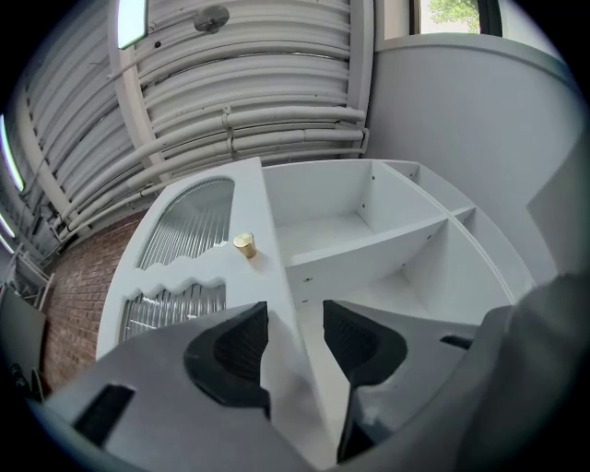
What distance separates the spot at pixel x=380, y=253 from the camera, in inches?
8.8 inches.
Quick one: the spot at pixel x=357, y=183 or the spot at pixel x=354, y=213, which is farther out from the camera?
The spot at pixel x=354, y=213.
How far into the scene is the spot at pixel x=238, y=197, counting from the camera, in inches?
8.9 inches.
